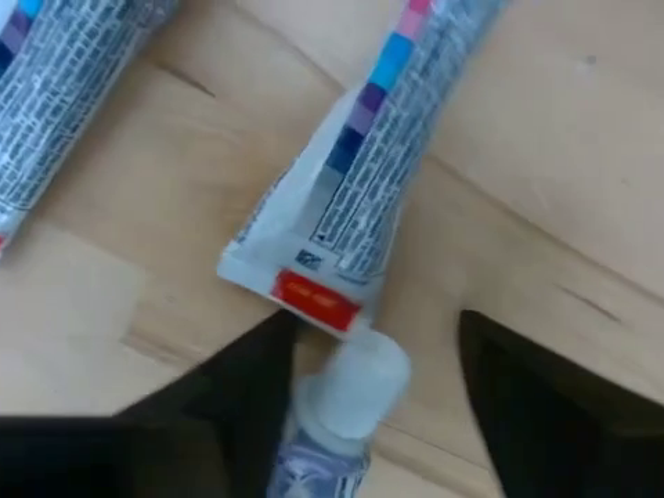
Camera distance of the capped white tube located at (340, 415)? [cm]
9.3 cm.
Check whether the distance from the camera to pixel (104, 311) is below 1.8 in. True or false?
False.
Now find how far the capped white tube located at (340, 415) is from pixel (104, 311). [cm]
6.4 cm.
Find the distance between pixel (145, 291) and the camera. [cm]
10.9 cm.
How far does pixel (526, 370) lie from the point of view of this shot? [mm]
74 mm.
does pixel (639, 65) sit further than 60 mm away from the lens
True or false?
True.
